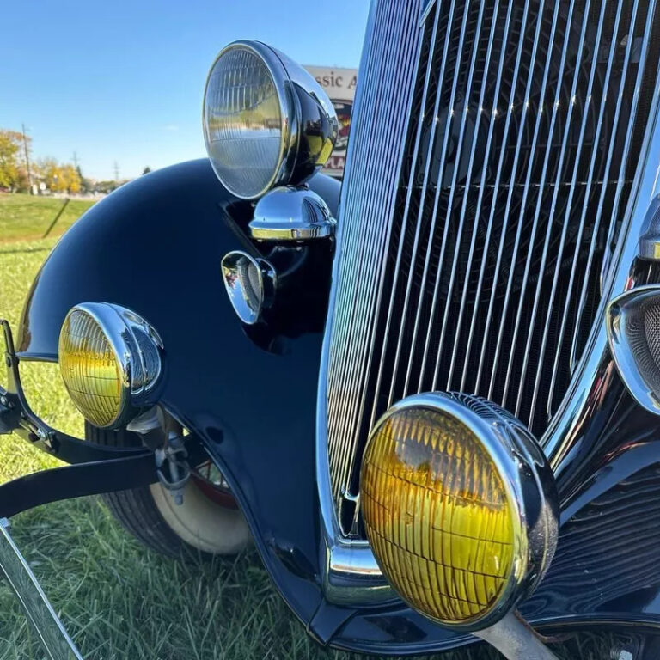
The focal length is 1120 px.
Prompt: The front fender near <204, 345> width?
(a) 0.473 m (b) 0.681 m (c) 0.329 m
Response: (c) 0.329 m

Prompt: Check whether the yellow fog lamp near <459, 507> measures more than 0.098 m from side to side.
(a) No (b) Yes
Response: (b) Yes

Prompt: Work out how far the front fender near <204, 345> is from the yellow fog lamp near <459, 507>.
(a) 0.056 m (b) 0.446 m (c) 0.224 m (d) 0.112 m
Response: (b) 0.446 m

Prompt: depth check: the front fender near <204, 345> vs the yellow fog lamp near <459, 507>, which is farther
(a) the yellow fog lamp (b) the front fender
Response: (b) the front fender

